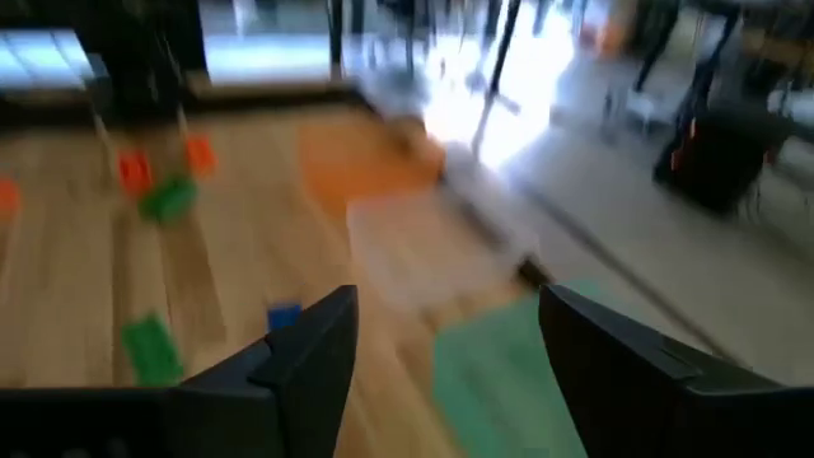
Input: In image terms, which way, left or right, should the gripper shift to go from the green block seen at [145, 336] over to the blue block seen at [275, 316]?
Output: right
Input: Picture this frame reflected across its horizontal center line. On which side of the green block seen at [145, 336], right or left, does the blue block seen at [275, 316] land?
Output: right
